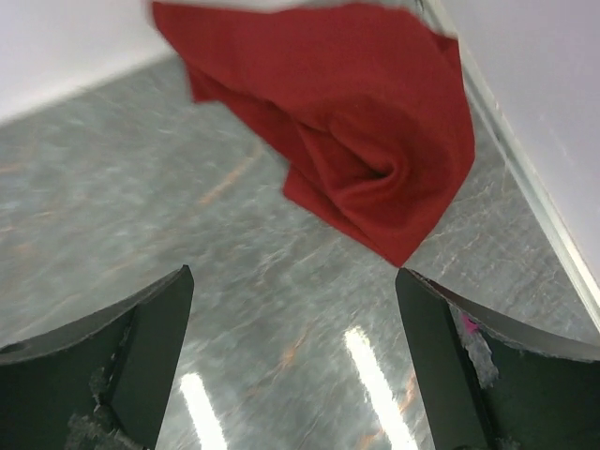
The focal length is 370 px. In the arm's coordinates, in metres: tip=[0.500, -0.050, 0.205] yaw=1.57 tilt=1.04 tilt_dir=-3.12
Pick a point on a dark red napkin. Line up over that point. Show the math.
Dark red napkin: at (351, 88)
Spot straight below the gripper: (305, 284)
Offset right in the picture ≈ 0.042 m
Offset up in the picture ≈ 0.159 m
Picture right, in the arm's axes = (cos(yaw), sin(yaw)) = (cos(1.57), sin(1.57)) = (0.001, 1.000)
Picture up, in the arm's axes = (-sin(yaw), cos(yaw)) = (-1.000, 0.001)
Move = offset right × picture right + offset up × picture up = 0.042 × (0.001, 1.000) + 0.159 × (-1.000, 0.001) = (-0.159, 0.042) m
New position = tip + move = (0.500, -0.050) + (-0.159, 0.042) = (0.341, -0.008) m
Length of the move = √((-0.159)² + 0.042²) = 0.164 m
Lined up before the move (within 0.02 m)? 0.164 ≥ 0.02, so no
